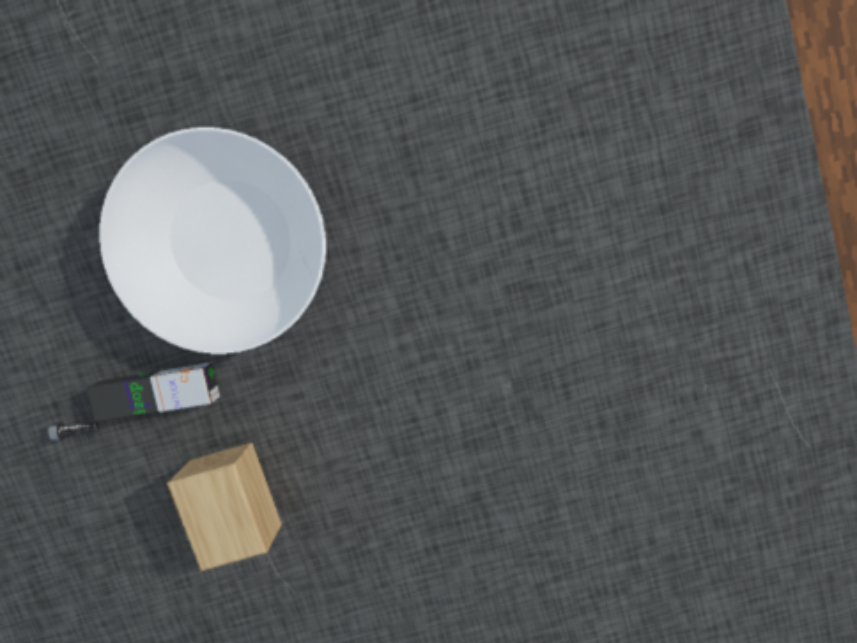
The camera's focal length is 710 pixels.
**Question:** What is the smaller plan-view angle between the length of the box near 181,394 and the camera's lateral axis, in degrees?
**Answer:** ~10 degrees

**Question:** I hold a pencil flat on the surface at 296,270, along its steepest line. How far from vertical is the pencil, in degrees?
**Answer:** ~54 degrees

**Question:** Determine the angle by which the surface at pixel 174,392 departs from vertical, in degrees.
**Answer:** ~90 degrees

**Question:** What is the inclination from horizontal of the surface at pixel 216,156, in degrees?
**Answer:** ~42 degrees

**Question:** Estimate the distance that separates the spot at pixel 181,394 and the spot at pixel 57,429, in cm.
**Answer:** ~7.1 cm

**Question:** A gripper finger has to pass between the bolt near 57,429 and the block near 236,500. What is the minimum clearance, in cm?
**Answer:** ~4.8 cm

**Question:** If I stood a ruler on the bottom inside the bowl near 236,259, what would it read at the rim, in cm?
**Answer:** ~2.8 cm

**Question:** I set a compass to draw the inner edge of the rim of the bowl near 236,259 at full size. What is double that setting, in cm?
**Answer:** ~10.1 cm

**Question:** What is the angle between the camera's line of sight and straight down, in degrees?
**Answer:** ~9 degrees

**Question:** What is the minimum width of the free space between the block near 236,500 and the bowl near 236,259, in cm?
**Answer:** ~5.4 cm

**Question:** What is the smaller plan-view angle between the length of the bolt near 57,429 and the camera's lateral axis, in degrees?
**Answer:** ~7 degrees

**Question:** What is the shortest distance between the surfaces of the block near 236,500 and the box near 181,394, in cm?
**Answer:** ~2.8 cm

